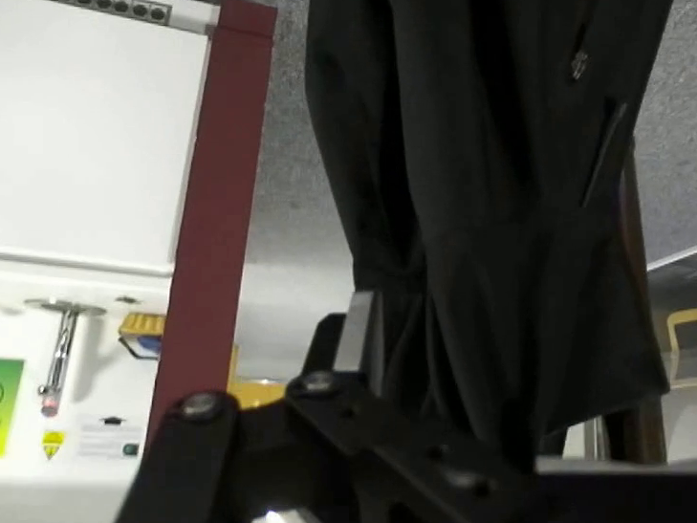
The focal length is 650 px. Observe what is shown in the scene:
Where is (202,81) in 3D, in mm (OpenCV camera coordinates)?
(-396, -497, 1851)

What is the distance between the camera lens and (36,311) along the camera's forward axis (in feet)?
7.13

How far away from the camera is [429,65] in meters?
0.36

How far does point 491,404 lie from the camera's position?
1.148 feet

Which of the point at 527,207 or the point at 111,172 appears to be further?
the point at 111,172

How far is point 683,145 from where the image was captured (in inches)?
99.18

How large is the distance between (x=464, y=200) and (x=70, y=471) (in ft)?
6.75

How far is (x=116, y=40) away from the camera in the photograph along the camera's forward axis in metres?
1.84

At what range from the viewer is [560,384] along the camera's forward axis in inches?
14.22

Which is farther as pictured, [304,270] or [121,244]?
[304,270]

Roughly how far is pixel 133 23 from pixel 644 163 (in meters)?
2.07

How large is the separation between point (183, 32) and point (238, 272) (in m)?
0.70

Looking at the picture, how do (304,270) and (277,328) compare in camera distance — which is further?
(277,328)

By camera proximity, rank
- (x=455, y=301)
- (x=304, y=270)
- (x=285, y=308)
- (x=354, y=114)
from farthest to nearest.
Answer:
(x=285, y=308) > (x=304, y=270) > (x=354, y=114) > (x=455, y=301)

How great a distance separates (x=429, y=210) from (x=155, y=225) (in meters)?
1.47

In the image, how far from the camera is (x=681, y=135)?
95.81 inches

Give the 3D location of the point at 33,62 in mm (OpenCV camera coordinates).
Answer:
(-801, -516, 1788)

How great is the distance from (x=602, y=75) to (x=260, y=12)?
171.6cm

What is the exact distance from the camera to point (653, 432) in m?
0.40

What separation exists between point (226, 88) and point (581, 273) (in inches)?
64.30

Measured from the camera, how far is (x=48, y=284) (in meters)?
1.78

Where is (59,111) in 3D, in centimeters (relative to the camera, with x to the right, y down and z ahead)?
(-72.7, -38.6, 176.5)

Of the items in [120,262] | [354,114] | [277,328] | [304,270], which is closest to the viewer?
[354,114]
